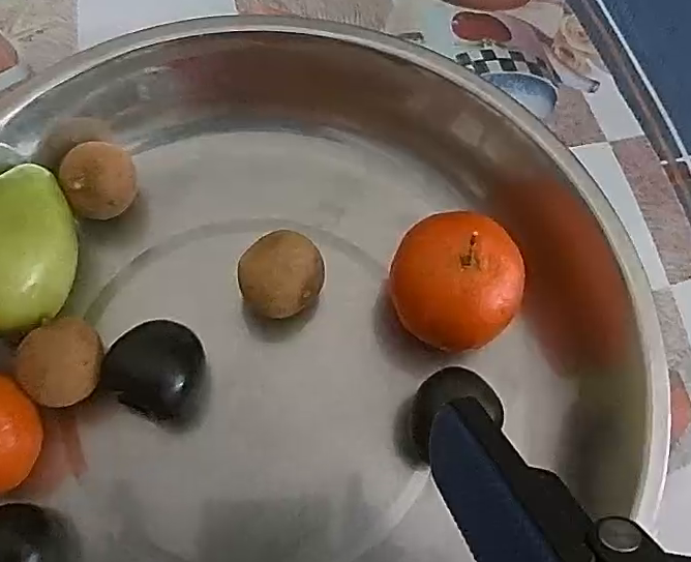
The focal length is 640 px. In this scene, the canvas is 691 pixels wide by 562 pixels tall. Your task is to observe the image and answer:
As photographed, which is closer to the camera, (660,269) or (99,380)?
(99,380)

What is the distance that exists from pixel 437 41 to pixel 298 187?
92 mm

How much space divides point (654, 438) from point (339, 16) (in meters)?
0.196

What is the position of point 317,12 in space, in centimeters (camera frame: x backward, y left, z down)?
(-24.6, 0.8, -11.0)

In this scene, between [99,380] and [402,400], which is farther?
[402,400]

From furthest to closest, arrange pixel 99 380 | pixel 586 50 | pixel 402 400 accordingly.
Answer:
pixel 586 50, pixel 402 400, pixel 99 380

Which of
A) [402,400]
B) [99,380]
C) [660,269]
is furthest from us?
[660,269]

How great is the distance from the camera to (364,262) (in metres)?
0.206

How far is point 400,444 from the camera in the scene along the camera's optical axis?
0.185 meters

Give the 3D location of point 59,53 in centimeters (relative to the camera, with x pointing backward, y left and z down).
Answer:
(-22.5, 11.3, -9.2)

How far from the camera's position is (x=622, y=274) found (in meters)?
0.178

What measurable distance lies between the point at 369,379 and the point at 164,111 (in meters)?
0.113

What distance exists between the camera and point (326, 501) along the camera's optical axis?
0.176 metres

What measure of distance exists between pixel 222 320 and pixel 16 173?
0.079 metres

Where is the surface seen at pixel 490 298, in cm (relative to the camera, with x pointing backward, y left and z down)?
(-17.2, -4.0, 0.5)

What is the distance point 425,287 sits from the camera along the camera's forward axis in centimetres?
17.5

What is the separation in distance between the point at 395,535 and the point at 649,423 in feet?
0.256

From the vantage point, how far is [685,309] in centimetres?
21.1

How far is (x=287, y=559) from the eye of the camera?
0.169 m

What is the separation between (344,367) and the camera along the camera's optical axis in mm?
192

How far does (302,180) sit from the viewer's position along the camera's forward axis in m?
0.214

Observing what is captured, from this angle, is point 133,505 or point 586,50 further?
point 586,50

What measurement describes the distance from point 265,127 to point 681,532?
0.661 feet
